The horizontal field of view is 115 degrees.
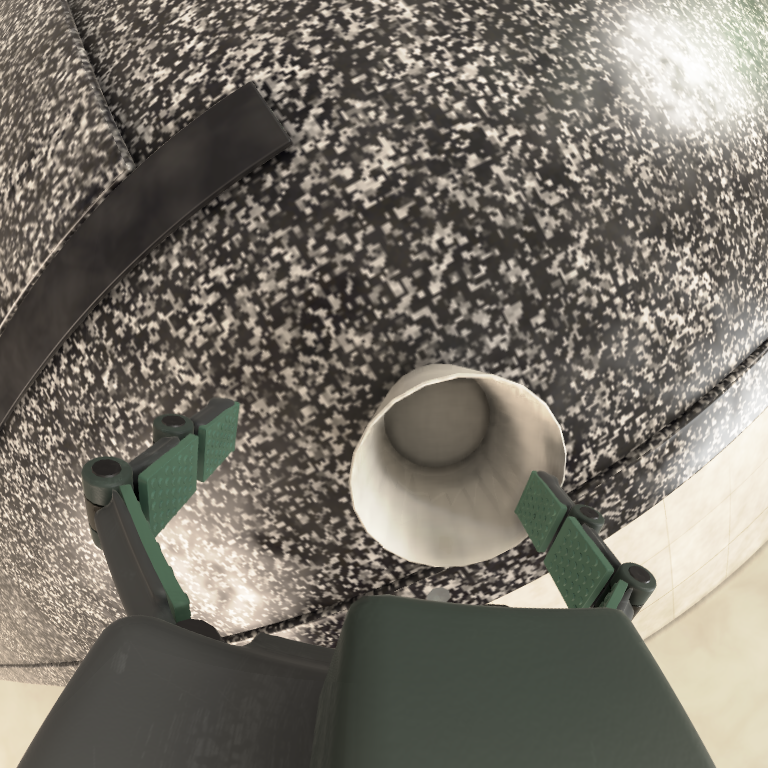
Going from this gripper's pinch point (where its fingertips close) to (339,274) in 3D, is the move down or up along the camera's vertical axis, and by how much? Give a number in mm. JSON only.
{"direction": "up", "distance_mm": 105}

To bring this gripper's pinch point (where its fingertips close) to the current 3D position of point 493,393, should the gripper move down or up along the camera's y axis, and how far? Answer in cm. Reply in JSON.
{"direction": "up", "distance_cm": 3.0}

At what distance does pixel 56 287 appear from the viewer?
0.215 metres

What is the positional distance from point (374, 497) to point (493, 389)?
3.71 inches

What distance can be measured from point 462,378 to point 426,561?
0.389ft

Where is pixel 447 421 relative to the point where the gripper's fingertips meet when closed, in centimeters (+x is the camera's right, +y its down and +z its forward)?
(4.2, -1.0, 8.6)

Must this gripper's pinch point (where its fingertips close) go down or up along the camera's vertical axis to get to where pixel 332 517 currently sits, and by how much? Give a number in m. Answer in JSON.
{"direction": "down", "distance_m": 0.067}

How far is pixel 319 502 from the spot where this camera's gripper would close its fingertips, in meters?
0.129

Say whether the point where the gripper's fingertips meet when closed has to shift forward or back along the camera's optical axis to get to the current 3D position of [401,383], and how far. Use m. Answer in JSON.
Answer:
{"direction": "forward", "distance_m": 0.036}

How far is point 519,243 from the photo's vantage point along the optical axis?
0.745ft

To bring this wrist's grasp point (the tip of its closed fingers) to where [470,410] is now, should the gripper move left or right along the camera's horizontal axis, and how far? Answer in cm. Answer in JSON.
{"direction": "right", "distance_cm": 5.8}

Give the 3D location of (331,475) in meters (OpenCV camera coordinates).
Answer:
(-0.038, 0.066, 0.269)

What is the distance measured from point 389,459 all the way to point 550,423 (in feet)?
0.361

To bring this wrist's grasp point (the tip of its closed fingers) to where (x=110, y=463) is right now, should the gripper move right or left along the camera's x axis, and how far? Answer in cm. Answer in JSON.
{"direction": "left", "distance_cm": 7.8}

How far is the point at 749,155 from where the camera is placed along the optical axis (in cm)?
19.4

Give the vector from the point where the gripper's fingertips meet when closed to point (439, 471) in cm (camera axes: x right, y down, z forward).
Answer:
(3.8, 2.5, 9.0)

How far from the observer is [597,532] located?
0.128 meters

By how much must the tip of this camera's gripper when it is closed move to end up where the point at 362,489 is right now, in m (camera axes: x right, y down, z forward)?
(-0.011, 0.017, 0.018)

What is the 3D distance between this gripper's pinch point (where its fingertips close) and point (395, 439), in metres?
0.089

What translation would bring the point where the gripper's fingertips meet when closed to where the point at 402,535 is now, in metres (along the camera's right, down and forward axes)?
(0.009, 0.046, 0.026)
